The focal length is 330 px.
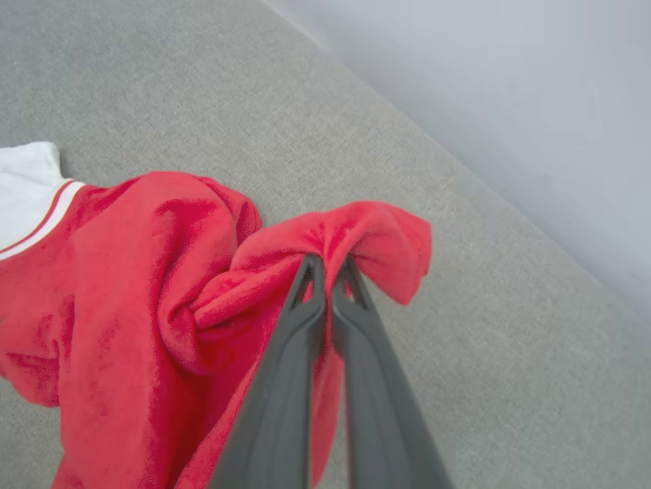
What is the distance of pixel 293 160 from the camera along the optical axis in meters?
0.276

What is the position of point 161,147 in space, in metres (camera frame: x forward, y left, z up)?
(0.263, 0.133, 0.079)

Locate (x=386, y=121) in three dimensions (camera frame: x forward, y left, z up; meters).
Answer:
(0.309, -0.058, 0.116)

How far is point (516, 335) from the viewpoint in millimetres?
260

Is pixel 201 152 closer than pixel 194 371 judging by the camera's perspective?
No

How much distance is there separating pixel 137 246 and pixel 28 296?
90 millimetres

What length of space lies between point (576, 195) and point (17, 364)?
21.94 inches

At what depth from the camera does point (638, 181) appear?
342 millimetres

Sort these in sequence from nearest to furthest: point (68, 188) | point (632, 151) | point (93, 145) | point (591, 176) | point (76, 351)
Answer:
point (76, 351) < point (68, 188) < point (93, 145) < point (632, 151) < point (591, 176)

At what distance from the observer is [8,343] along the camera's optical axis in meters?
0.180

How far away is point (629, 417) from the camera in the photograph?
0.839 feet

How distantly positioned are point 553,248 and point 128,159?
14.58 inches

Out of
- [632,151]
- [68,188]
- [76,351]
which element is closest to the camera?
[76,351]

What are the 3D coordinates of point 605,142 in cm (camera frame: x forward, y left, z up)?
(33.9, -29.7, 10.8)

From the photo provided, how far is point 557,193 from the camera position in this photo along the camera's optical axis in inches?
16.66

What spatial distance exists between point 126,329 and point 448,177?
0.895 ft

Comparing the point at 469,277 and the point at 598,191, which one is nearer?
the point at 469,277

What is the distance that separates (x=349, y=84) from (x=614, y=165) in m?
0.302

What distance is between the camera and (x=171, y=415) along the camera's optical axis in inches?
6.24

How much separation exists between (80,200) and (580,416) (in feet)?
1.331

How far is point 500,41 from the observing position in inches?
13.49

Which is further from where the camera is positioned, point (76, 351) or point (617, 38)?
point (617, 38)

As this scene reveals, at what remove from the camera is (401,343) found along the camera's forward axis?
0.242 metres
